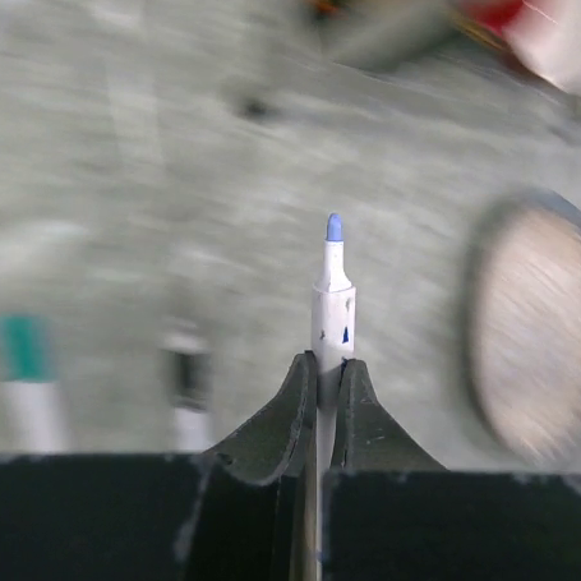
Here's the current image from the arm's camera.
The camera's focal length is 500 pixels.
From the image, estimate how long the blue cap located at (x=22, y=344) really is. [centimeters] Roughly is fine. It's about 3cm long.
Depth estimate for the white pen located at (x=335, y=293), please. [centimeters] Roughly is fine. The camera is 14cm from the white pen located at (x=335, y=293).
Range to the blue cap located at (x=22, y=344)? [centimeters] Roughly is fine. The depth is 22cm.
